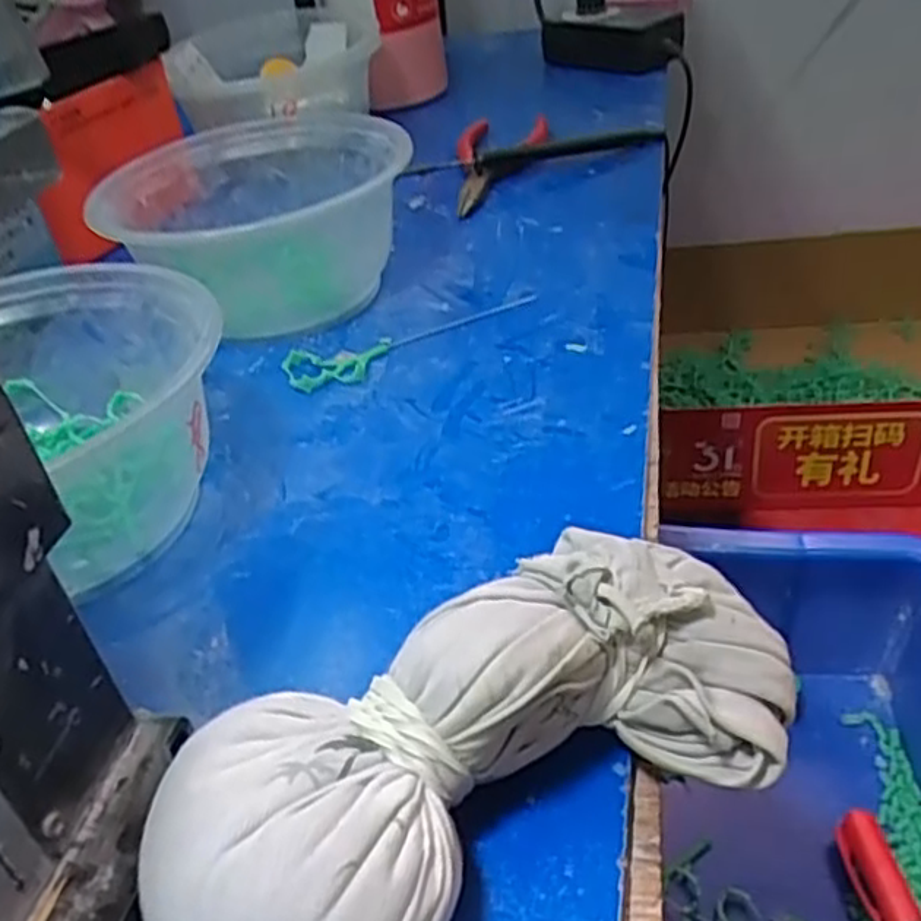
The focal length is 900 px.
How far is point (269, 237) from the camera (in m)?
0.38
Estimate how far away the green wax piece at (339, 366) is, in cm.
35.3
